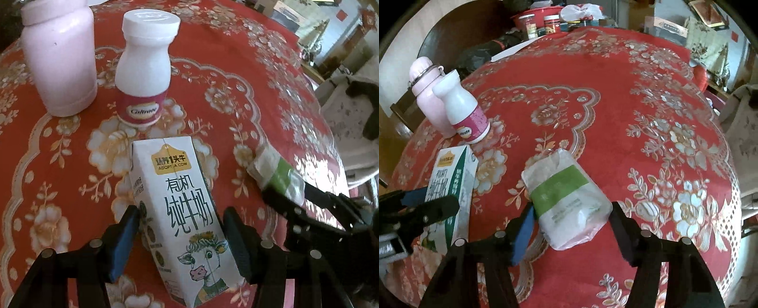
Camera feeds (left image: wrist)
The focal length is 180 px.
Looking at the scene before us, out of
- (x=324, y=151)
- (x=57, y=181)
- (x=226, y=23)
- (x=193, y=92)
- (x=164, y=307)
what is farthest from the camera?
(x=226, y=23)

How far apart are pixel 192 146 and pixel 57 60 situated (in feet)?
0.433

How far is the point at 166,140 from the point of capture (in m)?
0.126

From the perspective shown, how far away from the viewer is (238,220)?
97 mm

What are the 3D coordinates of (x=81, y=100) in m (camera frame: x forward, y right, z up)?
(0.148, -0.107, 0.056)

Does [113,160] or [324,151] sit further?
[324,151]

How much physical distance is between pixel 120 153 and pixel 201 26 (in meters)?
0.407

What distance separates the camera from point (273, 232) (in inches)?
6.33

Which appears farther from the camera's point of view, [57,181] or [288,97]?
[288,97]

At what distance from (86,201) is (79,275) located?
0.286 feet

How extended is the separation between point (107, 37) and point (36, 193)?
278 millimetres

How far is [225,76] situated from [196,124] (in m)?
0.129

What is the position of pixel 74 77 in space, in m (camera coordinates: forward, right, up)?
(0.121, -0.100, 0.071)

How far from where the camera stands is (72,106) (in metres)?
0.144

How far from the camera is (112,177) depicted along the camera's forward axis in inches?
5.53

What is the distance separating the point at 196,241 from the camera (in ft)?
0.316

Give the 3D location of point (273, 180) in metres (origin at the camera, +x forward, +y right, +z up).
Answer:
(0.164, 0.086, -0.025)

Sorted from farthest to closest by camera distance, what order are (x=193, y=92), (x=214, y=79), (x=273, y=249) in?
(x=214, y=79) → (x=193, y=92) → (x=273, y=249)

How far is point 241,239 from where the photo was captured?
0.267 feet

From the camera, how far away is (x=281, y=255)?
6.4 cm

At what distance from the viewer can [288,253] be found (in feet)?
0.227

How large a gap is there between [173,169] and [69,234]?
0.101 m

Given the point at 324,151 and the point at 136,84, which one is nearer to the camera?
the point at 136,84
